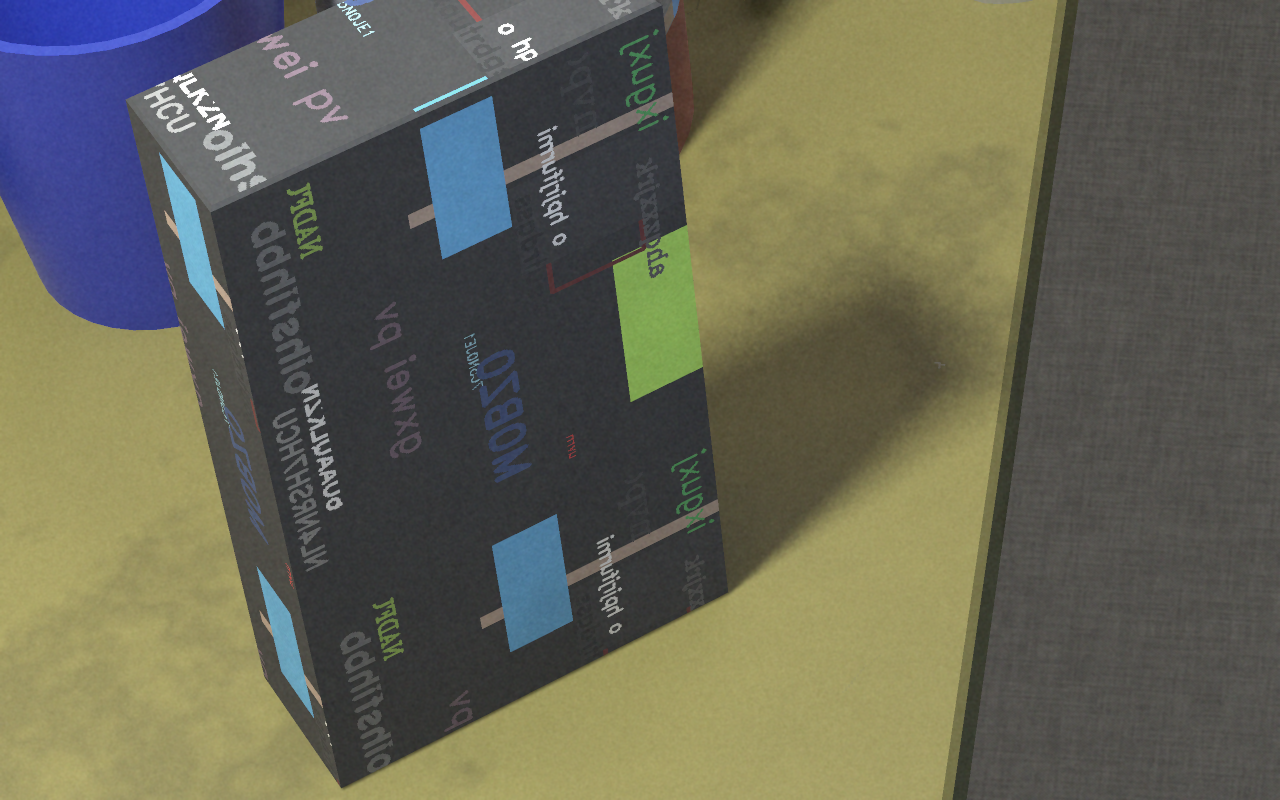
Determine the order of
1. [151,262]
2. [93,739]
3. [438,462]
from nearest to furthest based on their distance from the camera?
[438,462]
[93,739]
[151,262]

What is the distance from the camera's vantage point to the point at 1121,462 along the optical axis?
196.0 cm

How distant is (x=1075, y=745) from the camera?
185.4 cm

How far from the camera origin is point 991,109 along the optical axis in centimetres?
105.7

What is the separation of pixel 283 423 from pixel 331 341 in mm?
20

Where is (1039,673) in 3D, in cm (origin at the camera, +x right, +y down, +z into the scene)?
(17.4, 11.9, 188.2)

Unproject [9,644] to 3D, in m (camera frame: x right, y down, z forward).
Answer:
(-0.141, 0.055, 0.968)

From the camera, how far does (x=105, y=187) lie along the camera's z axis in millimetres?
985

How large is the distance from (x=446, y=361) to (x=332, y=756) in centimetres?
10.8

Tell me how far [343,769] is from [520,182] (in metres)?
0.155

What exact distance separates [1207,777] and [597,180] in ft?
3.399

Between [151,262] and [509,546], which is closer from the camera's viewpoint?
[509,546]

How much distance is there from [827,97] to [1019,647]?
85.7 centimetres

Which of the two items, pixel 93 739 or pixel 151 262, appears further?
pixel 151 262

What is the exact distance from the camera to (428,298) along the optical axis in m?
0.847

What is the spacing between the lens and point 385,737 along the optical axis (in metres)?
0.928

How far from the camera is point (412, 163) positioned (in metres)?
0.821

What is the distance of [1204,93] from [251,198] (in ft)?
4.471

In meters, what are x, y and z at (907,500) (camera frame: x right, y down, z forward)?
(0.060, 0.023, 0.973)

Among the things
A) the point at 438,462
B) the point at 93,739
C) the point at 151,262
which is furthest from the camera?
the point at 151,262

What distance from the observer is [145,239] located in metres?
1.002

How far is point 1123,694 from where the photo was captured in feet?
6.135

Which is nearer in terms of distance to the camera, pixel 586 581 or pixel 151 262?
pixel 586 581
